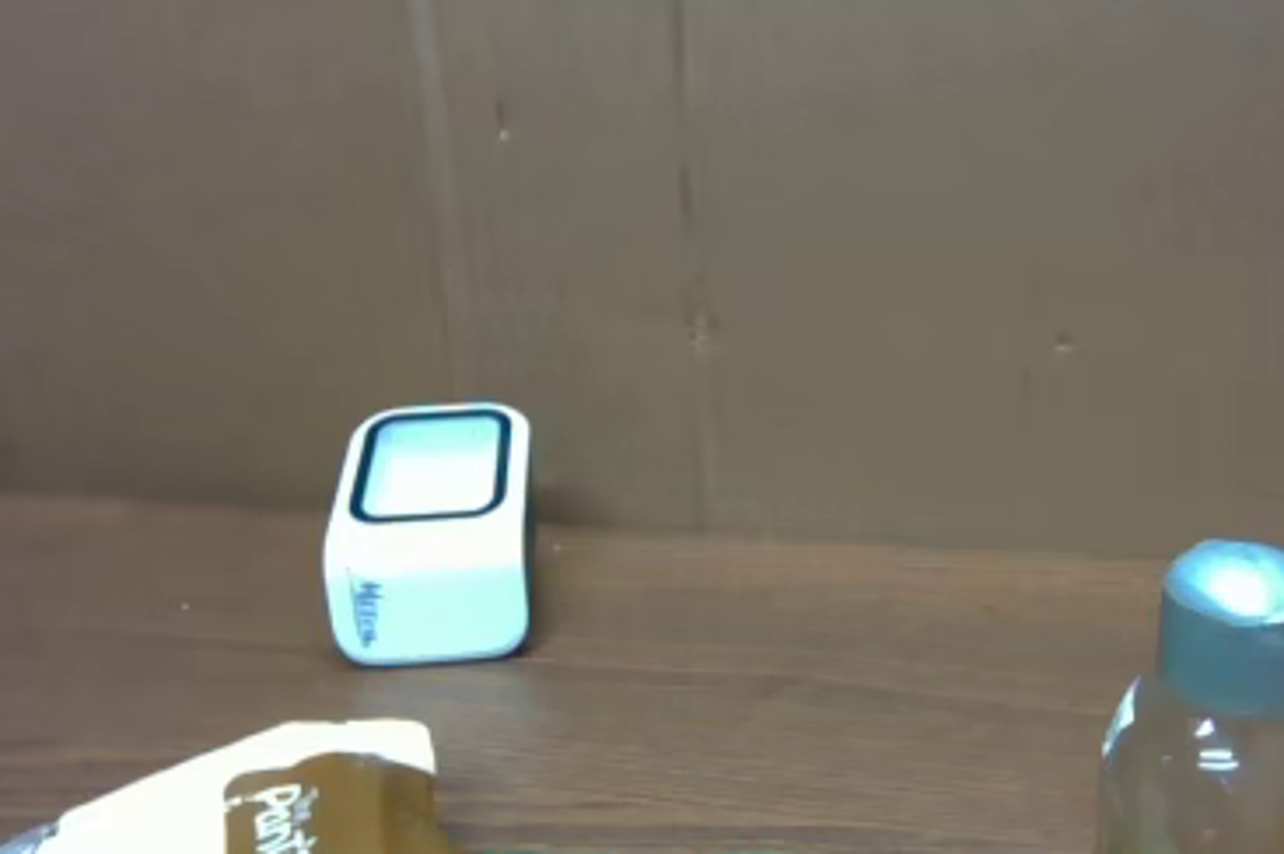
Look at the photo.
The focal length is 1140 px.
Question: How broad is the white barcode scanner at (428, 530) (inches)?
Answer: 3.6

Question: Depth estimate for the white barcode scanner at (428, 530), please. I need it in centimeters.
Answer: 51.3

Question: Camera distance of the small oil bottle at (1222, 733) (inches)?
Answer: 8.7

